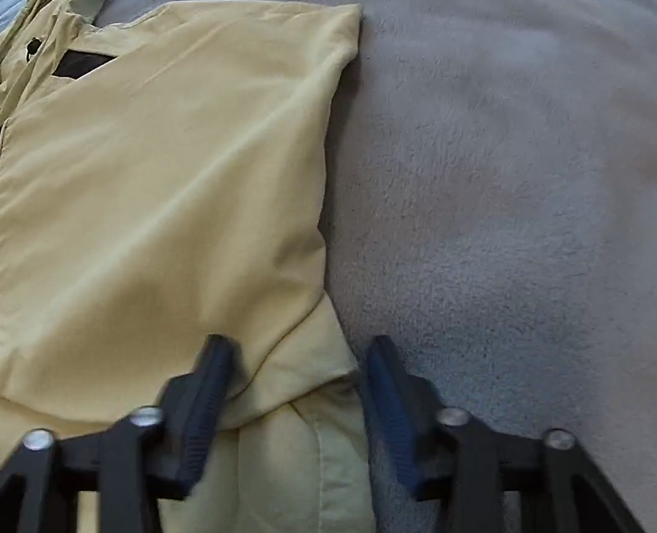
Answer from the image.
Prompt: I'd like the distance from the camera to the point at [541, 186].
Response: About 120 millimeters.

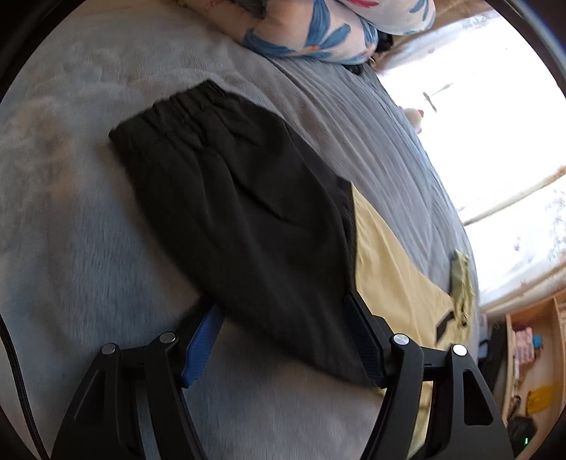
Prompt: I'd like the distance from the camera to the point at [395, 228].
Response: About 278 millimeters.

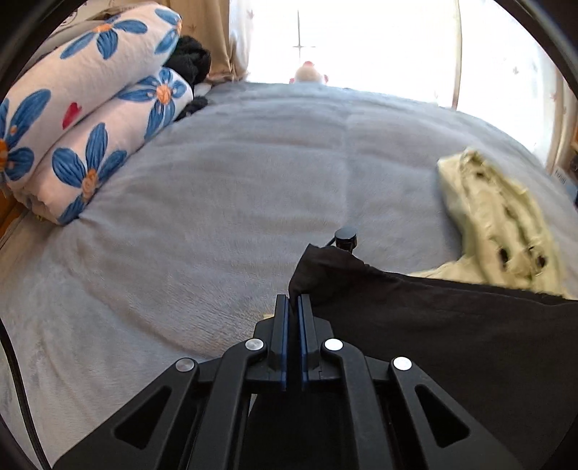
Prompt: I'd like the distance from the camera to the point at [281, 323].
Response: About 92 millimeters.

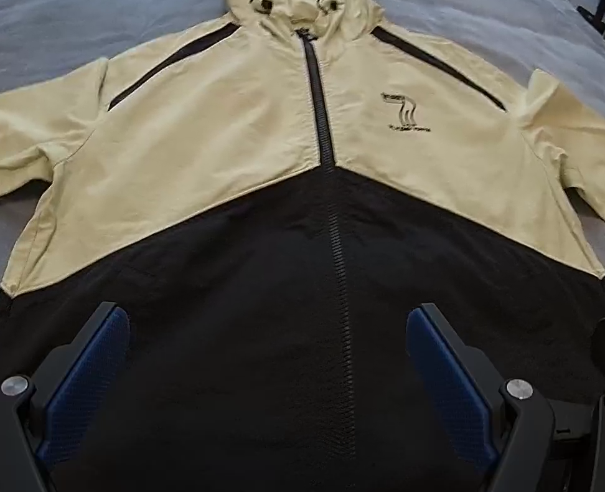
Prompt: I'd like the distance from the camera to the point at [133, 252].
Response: About 273 millimeters.

